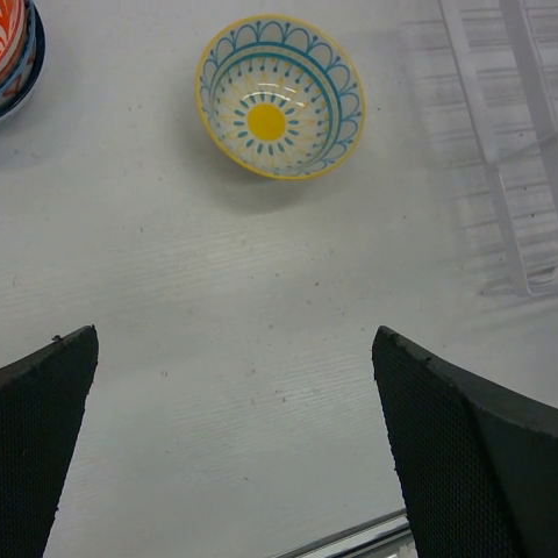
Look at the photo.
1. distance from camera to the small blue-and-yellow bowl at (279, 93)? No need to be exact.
35cm
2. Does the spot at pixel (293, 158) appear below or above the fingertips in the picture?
Above
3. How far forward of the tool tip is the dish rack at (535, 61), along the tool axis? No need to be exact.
23cm
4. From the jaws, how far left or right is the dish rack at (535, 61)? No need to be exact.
Right 20cm
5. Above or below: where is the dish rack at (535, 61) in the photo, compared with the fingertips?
Above
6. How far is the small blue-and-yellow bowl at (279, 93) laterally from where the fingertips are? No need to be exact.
Right 3cm
